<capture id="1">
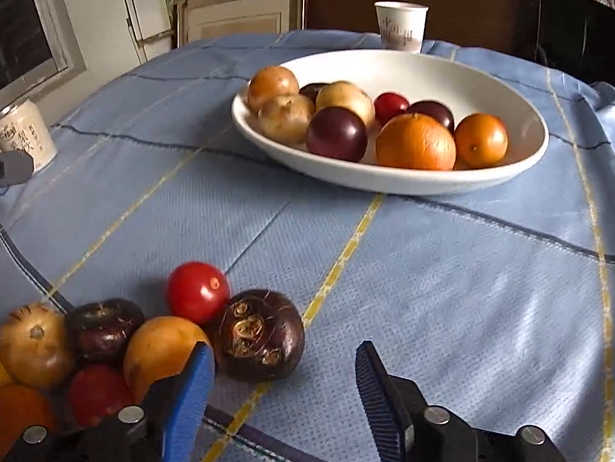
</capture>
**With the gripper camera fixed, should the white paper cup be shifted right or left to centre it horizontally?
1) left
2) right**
1

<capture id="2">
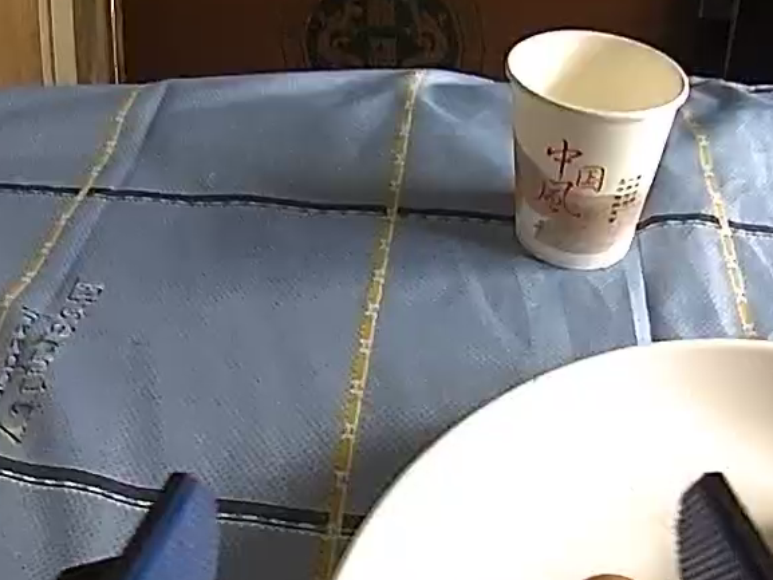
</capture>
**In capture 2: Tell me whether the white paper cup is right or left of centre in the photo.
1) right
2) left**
1

